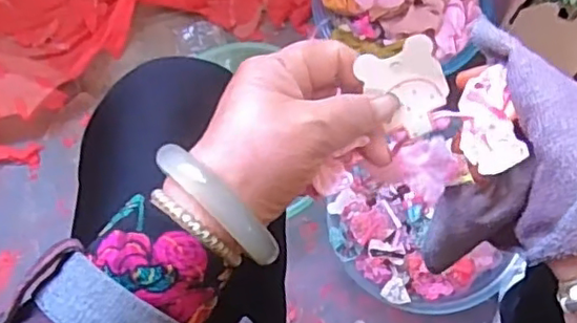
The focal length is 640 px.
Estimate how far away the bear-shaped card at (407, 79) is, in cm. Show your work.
Edge pixels: (392, 55), (422, 135)
True span ≈ 4.4 cm
Span in pixels = √((422 - 392)² + (135 - 55)²) = 85 px
Distance = focal length × true span / span in pixels = 640 × 4.4 / 85 = 33.1 cm
